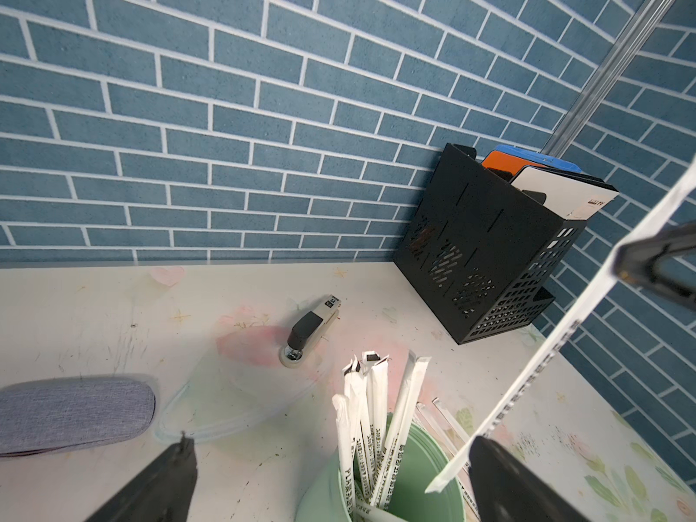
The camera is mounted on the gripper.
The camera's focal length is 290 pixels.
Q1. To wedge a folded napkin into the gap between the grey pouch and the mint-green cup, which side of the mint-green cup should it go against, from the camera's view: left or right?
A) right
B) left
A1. B

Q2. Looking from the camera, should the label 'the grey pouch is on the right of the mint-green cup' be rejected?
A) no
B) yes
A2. B

